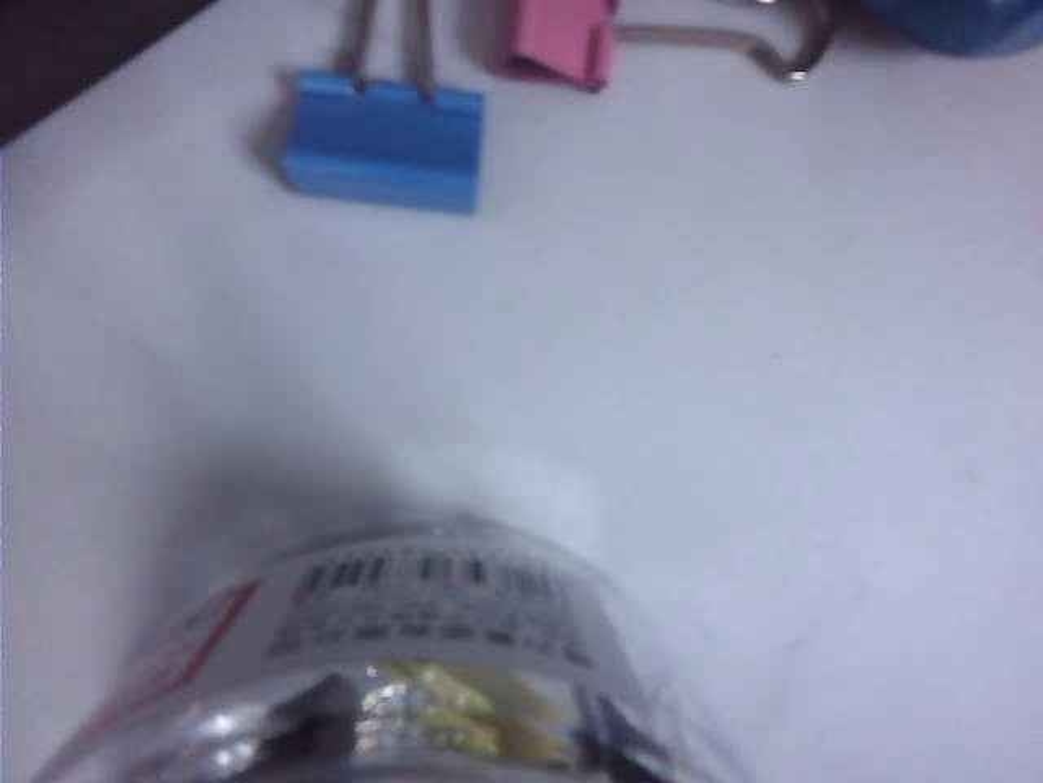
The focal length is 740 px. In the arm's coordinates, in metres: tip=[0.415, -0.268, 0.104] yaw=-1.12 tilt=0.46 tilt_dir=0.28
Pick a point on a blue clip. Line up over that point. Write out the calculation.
Blue clip: pixel (382, 142)
Spot straight below the gripper: (462, 690)
Error right in the picture ≈ -0.012 m
Error up in the picture ≈ 0.071 m
Picture right, in the arm's axes = (cos(yaw), sin(yaw)) = (cos(-1.12), sin(-1.12)) = (0.436, -0.900)
Picture up, in the arm's axes = (-sin(yaw), cos(yaw)) = (0.900, 0.436)
Move = error right * picture right + error up * picture up = -0.012 * (0.436, -0.900) + 0.071 * (0.900, 0.436) = (0.059, 0.042) m
Target = tip + move = (0.415, -0.268) + (0.059, 0.042) = (0.474, -0.226) m
Distance to move = sqrt(0.059^2 + 0.042^2) = 0.072 m
Lined up to begin with (within 0.02 m)? 0.072 >= 0.02, so no
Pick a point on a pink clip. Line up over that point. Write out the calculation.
Pink clip: pixel (563, 39)
Spot straight below the gripper: (462, 690)
Error right in the picture ≈ 0.013 m
Error up in the picture ≈ 0.086 m
Picture right, in the arm's axes = (cos(yaw), sin(yaw)) = (cos(-1.12), sin(-1.12)) = (0.436, -0.900)
Picture up, in the arm's axes = (-sin(yaw), cos(yaw)) = (0.900, 0.436)
Move = error right * picture right + error up * picture up = 0.013 * (0.436, -0.900) + 0.086 * (0.900, 0.436) = (0.083, 0.026) m
Target = tip + move = (0.415, -0.268) + (0.083, 0.026) = (0.498, -0.242) m
Distance to move = sqrt(0.083^2 + 0.026^2) = 0.087 m
Lined up to begin with (within 0.02 m)? 0.087 >= 0.02, so no
